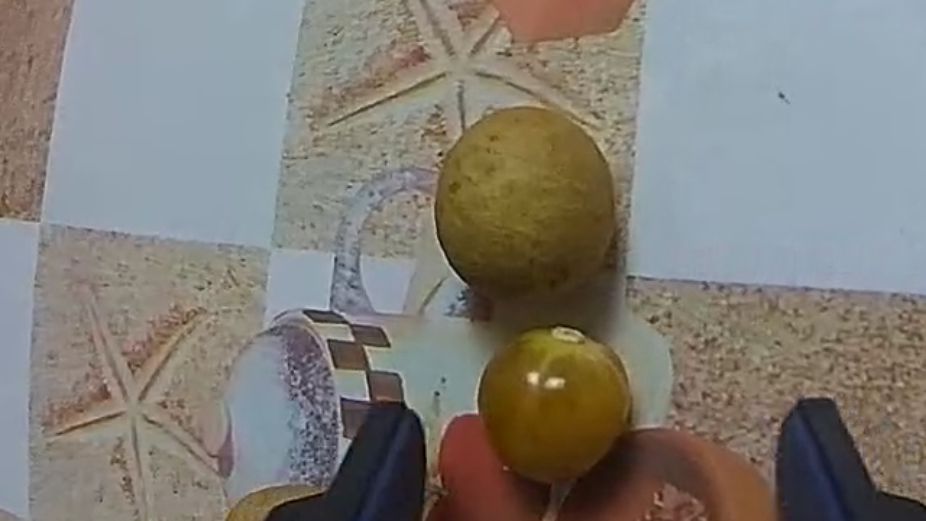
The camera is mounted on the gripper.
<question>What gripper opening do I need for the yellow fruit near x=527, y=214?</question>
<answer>2.4 centimeters.</answer>
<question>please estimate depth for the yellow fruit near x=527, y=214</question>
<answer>11.5 centimeters.</answer>
